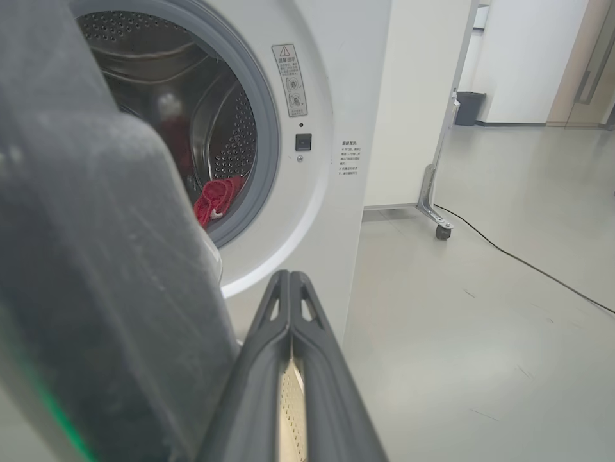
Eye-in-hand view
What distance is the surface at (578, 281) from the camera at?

The depth is 0.94 m.

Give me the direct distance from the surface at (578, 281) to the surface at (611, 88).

roughly 3.10 m

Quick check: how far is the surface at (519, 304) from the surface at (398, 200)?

Just about 0.53 m.

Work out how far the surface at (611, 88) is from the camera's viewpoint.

I'd say 2.89 m.

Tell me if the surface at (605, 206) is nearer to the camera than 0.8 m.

no

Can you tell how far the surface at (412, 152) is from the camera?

Somewhere near 1.14 m.

